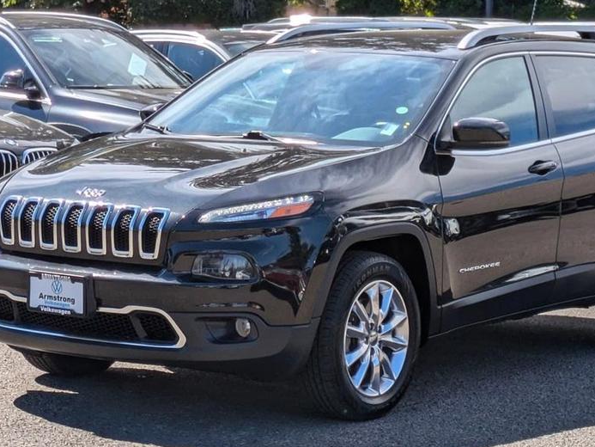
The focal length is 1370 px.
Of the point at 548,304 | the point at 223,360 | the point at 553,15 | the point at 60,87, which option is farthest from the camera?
the point at 553,15

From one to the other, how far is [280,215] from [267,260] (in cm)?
20

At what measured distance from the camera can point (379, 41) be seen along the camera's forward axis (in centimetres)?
715

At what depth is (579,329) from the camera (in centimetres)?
834

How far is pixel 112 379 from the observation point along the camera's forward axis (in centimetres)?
669

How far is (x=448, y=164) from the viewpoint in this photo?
638 centimetres

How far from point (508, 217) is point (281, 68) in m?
1.43

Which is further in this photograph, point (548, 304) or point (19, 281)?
point (548, 304)

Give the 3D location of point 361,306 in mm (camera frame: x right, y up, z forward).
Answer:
(273, -356, 5885)

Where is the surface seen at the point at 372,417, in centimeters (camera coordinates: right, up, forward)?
(32, -84, 593)

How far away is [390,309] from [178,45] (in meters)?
8.97

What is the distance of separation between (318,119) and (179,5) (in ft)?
123

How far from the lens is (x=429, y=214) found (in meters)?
6.18

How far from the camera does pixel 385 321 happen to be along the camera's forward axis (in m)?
6.02

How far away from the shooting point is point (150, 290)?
5.50 m

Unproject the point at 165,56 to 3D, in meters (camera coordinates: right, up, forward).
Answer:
(-1.35, 1.71, 14.02)

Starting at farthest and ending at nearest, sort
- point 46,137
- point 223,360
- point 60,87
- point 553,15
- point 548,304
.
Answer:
point 553,15 → point 60,87 → point 46,137 → point 548,304 → point 223,360

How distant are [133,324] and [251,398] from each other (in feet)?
3.18

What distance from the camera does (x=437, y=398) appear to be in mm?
6435

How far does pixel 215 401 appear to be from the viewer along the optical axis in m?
6.30

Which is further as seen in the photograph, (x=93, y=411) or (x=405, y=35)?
(x=405, y=35)

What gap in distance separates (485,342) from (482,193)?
1585 millimetres
